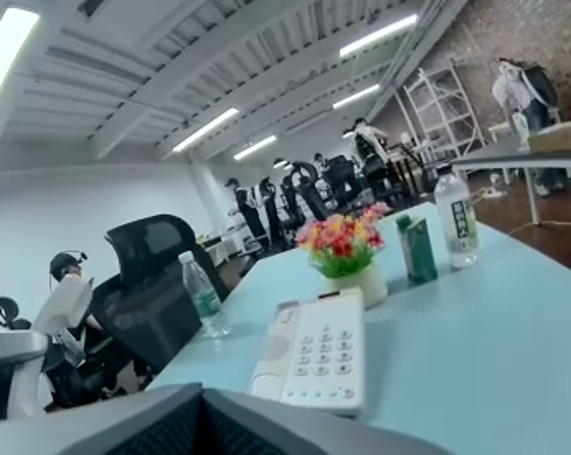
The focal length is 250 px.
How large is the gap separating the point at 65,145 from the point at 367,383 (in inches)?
154.98

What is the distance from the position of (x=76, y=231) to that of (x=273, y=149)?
13.405 ft

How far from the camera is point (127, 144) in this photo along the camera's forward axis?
356.1 centimetres

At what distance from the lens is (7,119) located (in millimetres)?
1217

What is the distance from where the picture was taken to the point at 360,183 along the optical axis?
466.4cm

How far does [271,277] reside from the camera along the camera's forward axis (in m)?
0.876

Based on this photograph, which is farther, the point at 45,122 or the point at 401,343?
the point at 45,122

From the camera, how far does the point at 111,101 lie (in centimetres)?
249.3

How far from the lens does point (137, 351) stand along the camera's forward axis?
18.02 inches

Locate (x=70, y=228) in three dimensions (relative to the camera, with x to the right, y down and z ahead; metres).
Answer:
(-2.499, -0.059, 2.225)

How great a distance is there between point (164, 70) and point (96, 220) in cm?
208.8

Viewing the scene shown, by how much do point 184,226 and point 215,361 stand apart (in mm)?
482

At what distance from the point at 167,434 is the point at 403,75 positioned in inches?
258.05

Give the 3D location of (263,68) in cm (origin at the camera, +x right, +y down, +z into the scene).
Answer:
(-23.2, -262.7, 387.4)

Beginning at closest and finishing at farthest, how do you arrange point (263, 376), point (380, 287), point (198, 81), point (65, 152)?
1. point (263, 376)
2. point (380, 287)
3. point (65, 152)
4. point (198, 81)

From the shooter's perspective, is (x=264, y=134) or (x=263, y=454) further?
(x=264, y=134)

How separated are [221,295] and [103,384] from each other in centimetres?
125.9

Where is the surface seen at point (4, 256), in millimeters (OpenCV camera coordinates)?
(-2674, 203, 1411)

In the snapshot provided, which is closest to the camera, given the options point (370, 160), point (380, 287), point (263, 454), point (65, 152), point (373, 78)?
point (263, 454)

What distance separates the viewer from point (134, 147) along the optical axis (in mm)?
3685

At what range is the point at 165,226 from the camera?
2.408 feet

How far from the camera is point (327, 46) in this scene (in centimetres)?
373.2

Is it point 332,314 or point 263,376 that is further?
point 332,314
